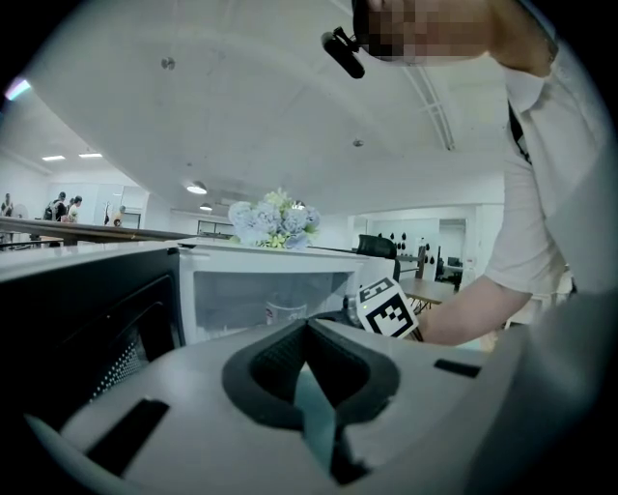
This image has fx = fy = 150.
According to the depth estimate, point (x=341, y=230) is 18.1 ft from the camera.
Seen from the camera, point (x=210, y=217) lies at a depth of 20.7 ft.
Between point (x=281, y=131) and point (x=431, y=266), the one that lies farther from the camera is point (x=431, y=266).
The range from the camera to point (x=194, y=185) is 10.1 ft.
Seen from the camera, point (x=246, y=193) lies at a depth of 19.3 ft.
